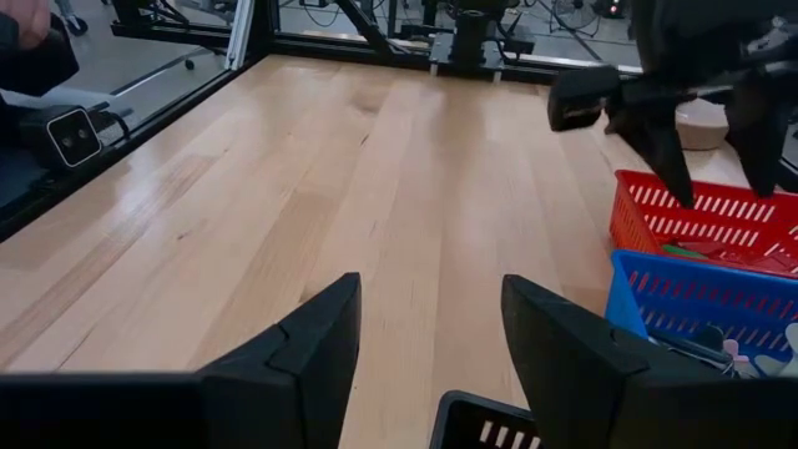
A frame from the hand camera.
Operator: Going 80 mm along the direction the fingers point: short of the black basket at (480, 425) still? Yes or no?
Robot: no
Operator: wrist cam says up or down from the tool axis for the black basket at (480, 425)?
Robot: down
Operator: The black basket at (480, 425) sideways from the fingers: how far (mm)?
Robot: 25 mm to the right
